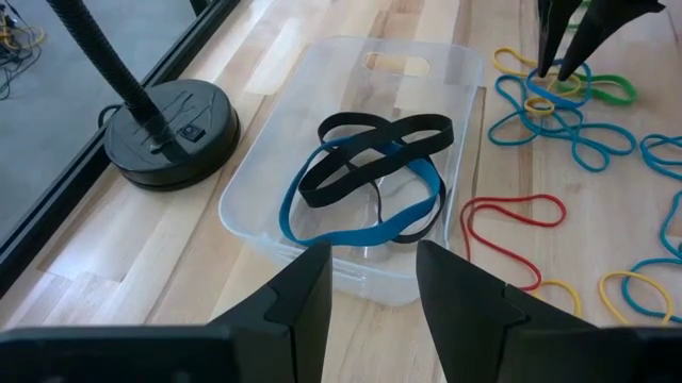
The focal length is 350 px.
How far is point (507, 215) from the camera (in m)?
0.27
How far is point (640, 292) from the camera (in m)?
0.23
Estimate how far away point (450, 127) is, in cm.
28.6
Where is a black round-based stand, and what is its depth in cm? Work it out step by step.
Pixel: (166, 150)
Opposite edges: (122, 172), (227, 97)
Span in the image = √((227 - 122)² + (172 - 97)²) = 129 px
Real span ≈ 11.8 cm
Distance = focal length · real span / span in the image = 350 · 11.8 / 129 = 32.0 cm
